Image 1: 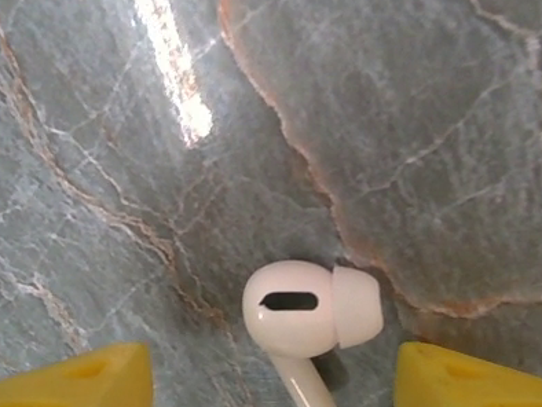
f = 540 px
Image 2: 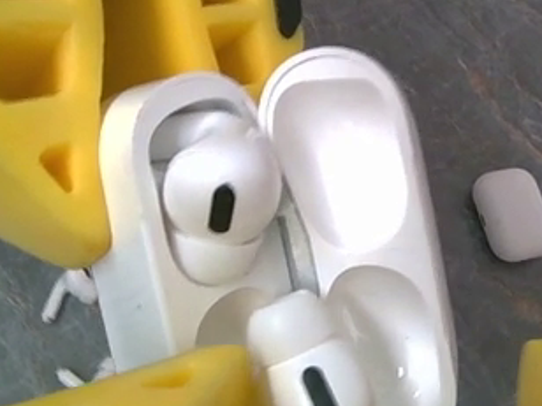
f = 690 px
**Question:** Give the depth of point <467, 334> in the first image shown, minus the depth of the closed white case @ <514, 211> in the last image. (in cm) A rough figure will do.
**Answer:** -32 centimetres

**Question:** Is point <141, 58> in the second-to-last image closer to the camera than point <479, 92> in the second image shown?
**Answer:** yes

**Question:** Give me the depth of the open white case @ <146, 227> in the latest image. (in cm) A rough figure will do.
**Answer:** 9 centimetres

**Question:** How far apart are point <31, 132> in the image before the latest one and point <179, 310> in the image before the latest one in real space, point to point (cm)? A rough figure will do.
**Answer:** 4 centimetres

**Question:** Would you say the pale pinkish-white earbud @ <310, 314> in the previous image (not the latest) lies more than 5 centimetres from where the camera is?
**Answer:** yes

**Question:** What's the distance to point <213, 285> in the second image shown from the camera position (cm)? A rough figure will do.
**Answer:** 10 centimetres

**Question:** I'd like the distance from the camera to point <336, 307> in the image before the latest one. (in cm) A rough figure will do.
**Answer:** 9 centimetres

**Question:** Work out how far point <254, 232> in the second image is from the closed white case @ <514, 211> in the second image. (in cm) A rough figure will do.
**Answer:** 36 centimetres

